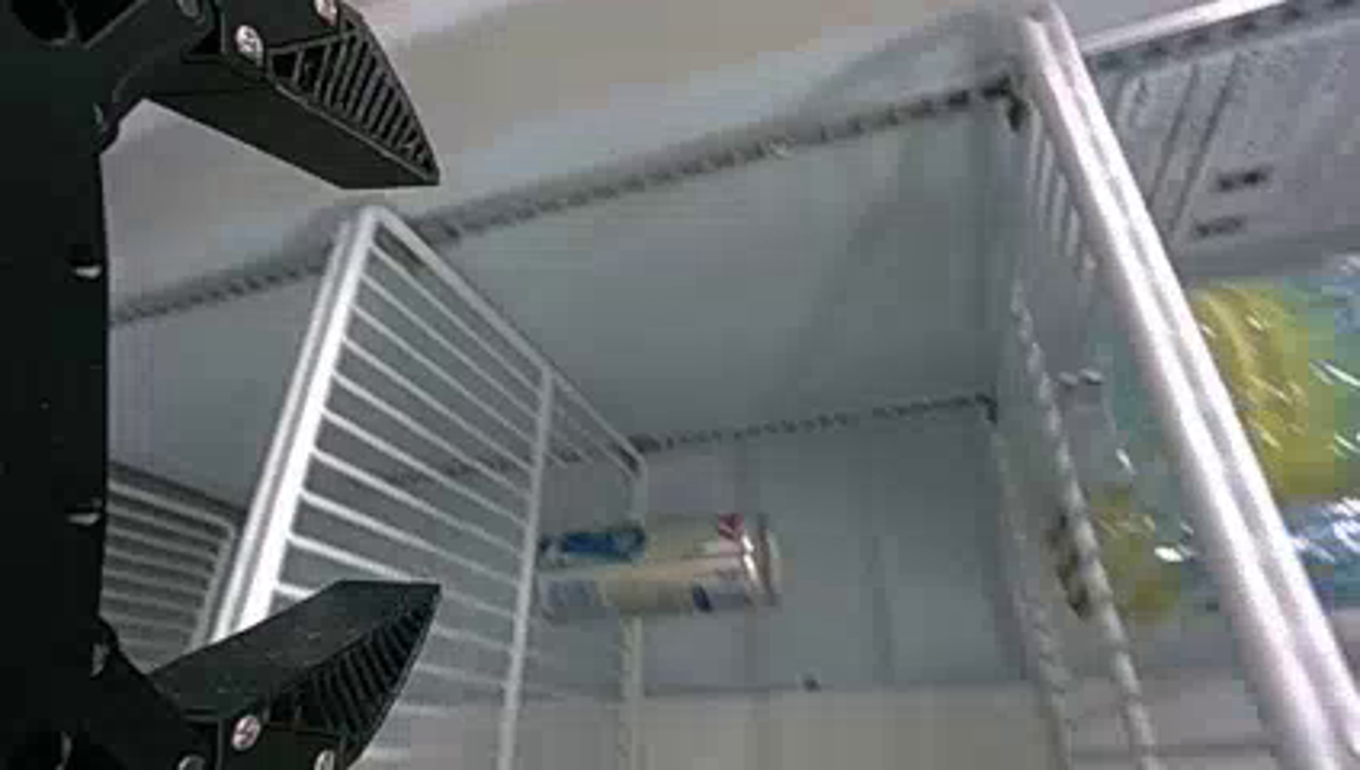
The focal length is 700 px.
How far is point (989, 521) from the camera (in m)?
0.497
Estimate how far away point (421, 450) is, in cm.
58.9
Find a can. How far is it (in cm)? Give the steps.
Position in the image: (678, 566)
Endpoints: (538, 574), (779, 558)
Apparent size = √((779 − 538)² + (574 − 558)²) = 242 px
Real size ≈ 13.4 cm
Distance = focal length × real size / apparent size = 700 × 13.4 / 242 = 38.8 cm
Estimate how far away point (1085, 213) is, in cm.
18.7
